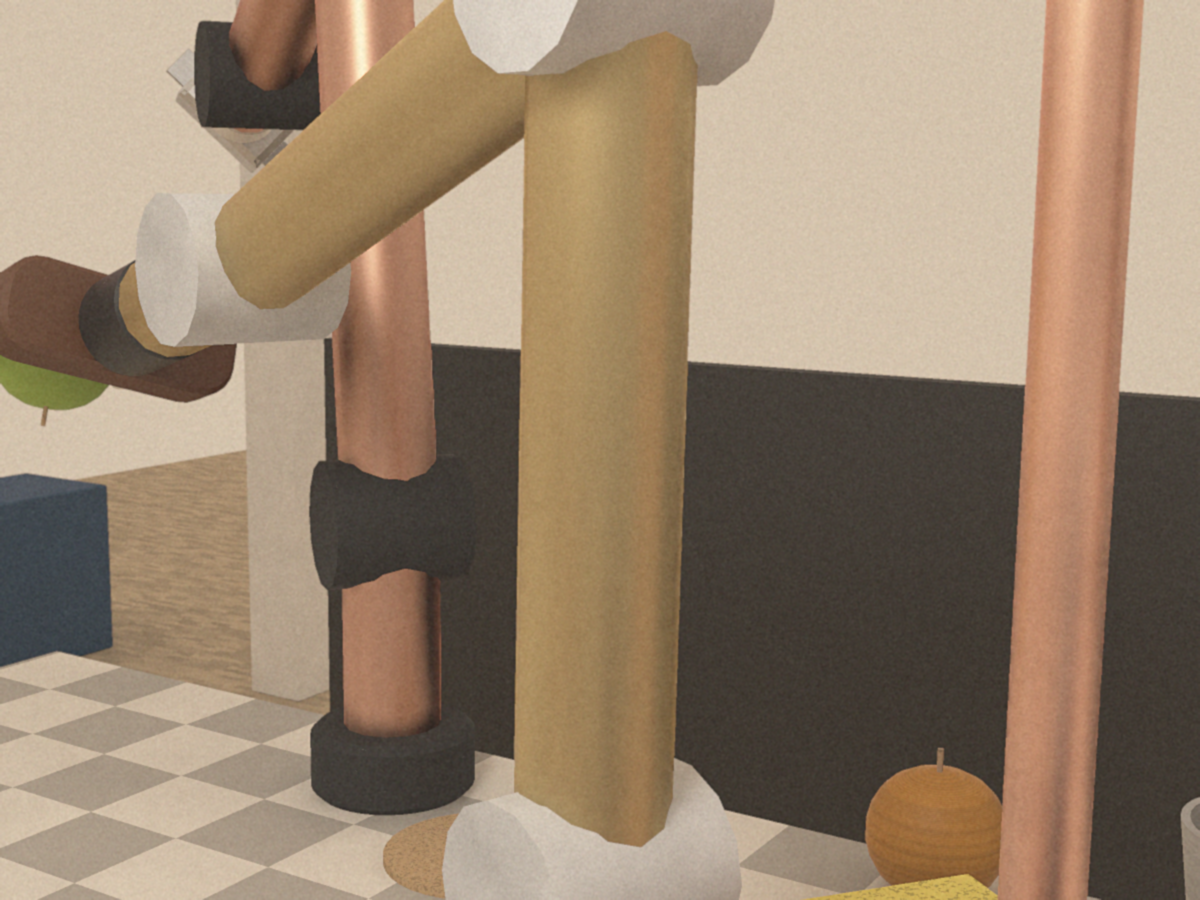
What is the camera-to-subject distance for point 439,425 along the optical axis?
3.894ft

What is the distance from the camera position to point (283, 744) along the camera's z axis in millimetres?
856

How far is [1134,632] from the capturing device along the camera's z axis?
92.9 cm

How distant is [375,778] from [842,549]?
39.2 cm

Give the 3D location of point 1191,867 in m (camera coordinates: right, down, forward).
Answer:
(0.202, 0.142, 0.531)

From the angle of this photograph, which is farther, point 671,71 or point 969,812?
point 969,812

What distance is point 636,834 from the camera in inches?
17.77

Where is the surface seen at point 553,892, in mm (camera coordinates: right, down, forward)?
(-13, 123, 432)

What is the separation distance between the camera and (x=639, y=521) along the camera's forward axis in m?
0.435

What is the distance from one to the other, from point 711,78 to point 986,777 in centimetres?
66.5

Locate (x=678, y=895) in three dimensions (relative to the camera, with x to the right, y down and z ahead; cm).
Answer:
(2.3, 13.0, 45.6)

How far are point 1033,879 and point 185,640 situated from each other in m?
3.461

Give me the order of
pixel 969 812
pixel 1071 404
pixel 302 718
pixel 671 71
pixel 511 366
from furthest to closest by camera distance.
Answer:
pixel 511 366, pixel 302 718, pixel 969 812, pixel 671 71, pixel 1071 404

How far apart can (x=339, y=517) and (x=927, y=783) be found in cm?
29.2

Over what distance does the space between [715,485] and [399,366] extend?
1.203 ft

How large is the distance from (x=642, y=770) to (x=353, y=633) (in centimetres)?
34.4

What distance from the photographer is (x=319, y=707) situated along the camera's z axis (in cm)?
319.9

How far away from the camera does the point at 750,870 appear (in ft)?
2.298

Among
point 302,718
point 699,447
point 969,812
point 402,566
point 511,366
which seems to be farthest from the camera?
point 511,366

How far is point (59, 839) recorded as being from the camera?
2.380ft

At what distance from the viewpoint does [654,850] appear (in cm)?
45.5

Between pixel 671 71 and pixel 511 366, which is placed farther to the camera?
pixel 511 366

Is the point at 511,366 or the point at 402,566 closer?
the point at 402,566
